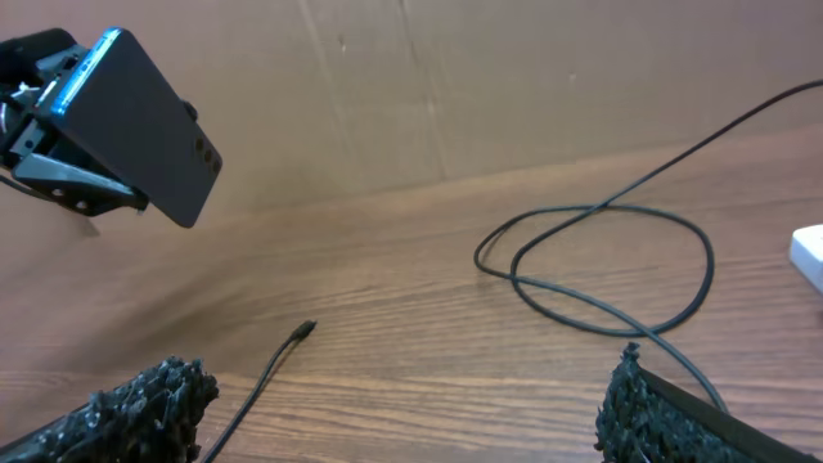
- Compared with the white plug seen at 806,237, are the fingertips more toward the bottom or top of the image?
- bottom
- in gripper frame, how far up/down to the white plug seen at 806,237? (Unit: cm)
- down 5.7 centimetres
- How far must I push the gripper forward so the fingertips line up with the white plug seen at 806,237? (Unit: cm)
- ~19.8 centimetres
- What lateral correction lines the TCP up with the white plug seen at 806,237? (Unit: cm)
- right 28.5 centimetres
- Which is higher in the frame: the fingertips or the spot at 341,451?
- the fingertips
